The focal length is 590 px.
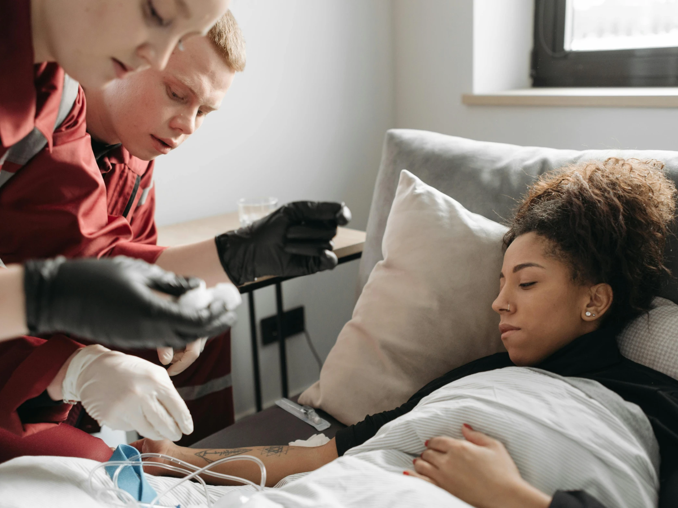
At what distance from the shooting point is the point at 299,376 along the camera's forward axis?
7.57 ft

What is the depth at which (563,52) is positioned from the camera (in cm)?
204

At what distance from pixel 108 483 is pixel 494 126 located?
1629mm

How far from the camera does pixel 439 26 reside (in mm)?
2086

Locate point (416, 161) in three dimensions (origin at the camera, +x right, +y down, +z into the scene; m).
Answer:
(0.19, -0.22, 1.41)

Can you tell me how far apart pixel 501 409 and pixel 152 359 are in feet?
2.29

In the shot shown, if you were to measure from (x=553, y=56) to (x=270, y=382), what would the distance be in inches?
61.8

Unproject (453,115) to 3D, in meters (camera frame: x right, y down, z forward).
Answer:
(0.42, -0.51, 2.12)

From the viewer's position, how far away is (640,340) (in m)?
0.97

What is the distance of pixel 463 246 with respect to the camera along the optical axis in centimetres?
113

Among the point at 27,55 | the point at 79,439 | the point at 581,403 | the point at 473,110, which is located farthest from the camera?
the point at 473,110

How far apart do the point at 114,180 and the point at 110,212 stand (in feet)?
0.23

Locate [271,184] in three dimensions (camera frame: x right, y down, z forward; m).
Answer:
(-0.24, -0.25, 2.08)

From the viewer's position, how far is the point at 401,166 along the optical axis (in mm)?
1448

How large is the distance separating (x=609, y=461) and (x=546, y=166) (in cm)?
66

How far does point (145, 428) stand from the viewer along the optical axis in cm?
85

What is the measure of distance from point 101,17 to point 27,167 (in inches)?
15.2

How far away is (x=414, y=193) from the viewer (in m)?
1.21

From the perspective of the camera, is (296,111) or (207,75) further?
(296,111)

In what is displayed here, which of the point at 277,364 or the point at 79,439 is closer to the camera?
the point at 79,439

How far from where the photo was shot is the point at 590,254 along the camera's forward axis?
39.0 inches

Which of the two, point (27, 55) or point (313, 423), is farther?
point (313, 423)

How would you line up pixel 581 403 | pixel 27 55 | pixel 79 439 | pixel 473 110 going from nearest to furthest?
pixel 27 55
pixel 581 403
pixel 79 439
pixel 473 110
